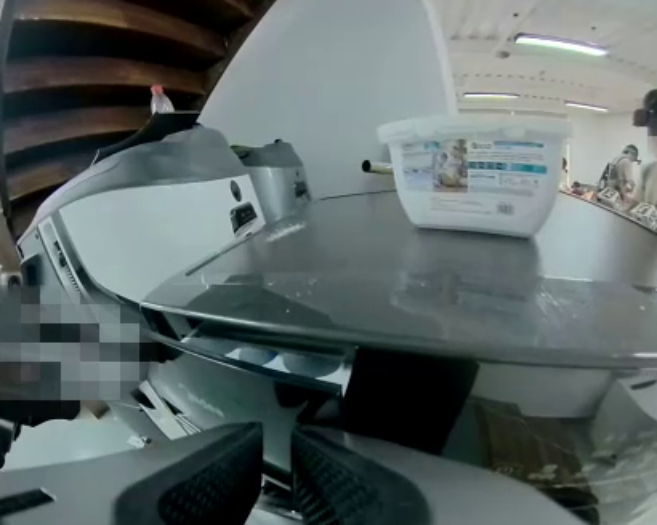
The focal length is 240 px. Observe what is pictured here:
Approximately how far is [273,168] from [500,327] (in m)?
1.064

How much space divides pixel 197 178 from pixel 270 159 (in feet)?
2.160

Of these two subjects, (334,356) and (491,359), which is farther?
(334,356)

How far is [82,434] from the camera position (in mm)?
710

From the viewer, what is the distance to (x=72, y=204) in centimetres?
30.4

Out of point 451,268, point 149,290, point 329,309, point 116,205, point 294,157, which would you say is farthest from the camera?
point 294,157

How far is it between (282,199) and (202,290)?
954mm

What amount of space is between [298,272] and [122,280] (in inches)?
16.39

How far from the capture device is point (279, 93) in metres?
1.314

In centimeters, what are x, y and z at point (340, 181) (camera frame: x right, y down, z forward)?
(7.8, -48.4, 146.4)

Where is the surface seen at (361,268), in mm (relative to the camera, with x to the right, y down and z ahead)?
(23, 4, 169)

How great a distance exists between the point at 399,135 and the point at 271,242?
0.167 metres

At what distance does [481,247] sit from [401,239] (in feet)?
0.220

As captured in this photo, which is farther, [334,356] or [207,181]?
[207,181]

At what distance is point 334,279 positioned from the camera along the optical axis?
0.158 m

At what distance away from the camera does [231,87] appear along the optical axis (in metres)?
1.315

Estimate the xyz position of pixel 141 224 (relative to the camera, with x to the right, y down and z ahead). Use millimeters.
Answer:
(-321, -80, 351)

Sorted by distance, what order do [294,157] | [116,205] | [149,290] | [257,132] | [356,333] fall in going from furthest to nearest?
[257,132], [294,157], [149,290], [116,205], [356,333]

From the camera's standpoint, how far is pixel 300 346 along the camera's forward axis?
118 mm

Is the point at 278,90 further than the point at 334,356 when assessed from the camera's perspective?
Yes

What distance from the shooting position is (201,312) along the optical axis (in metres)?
0.134

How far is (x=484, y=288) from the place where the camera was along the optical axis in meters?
0.125

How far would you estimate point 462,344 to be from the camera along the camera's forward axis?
0.088m
